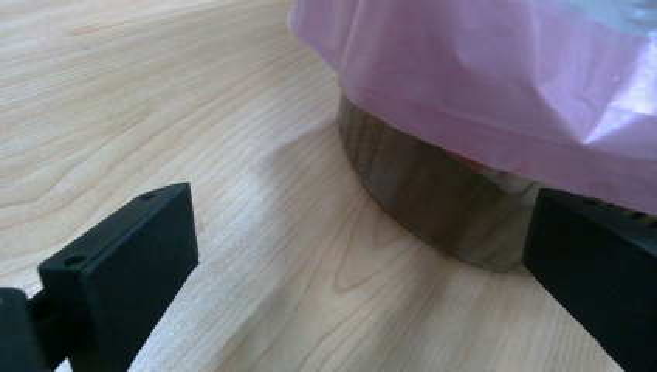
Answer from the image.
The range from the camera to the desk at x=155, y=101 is eighteen centimetres.
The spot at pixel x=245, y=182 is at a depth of sixteen centimetres.
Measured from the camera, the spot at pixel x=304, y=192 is sixteen centimetres away.
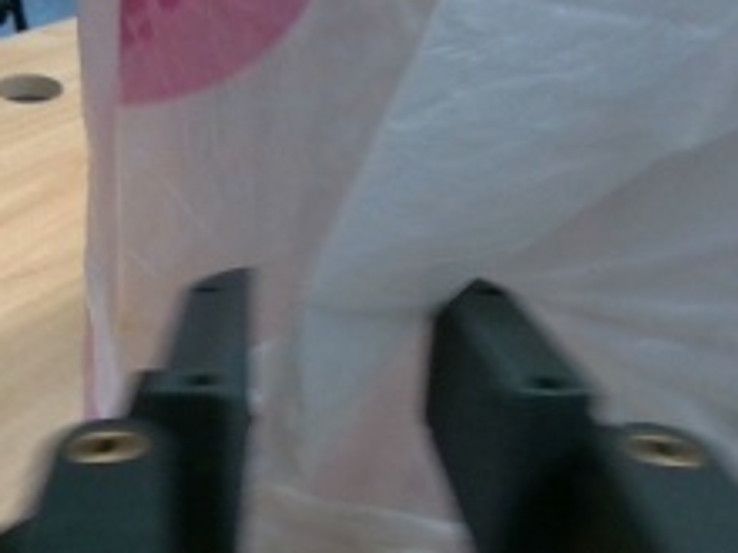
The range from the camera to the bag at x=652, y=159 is ten centimetres.
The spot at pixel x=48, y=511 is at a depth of six centimetres.
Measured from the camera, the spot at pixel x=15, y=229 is thirty-nine centimetres away.
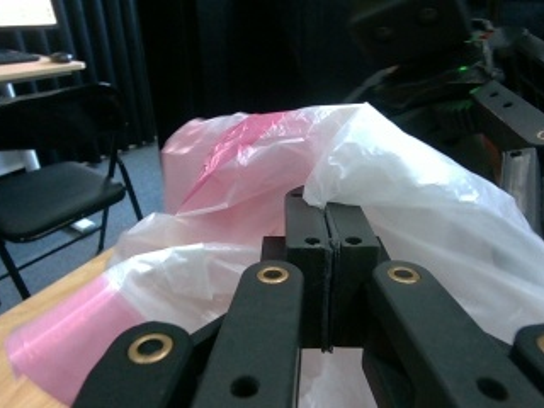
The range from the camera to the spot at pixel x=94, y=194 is one hundred fourteen centimetres.
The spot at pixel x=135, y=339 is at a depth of six centimetres.
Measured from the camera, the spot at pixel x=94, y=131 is one hundred eight centimetres away.
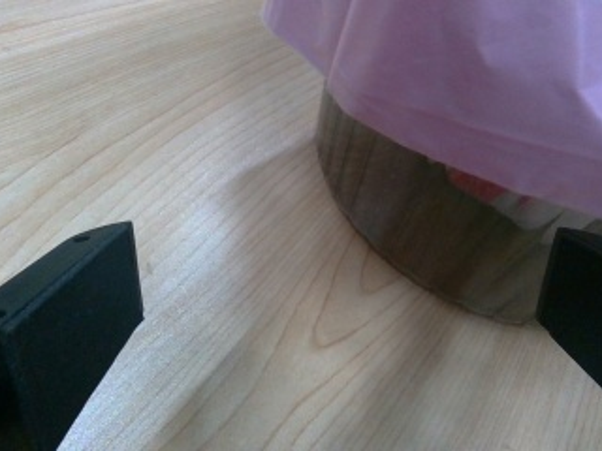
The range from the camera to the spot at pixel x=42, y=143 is sixteen centimetres.
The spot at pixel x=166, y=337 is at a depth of twelve centimetres.
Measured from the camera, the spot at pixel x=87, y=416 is eleven centimetres away.
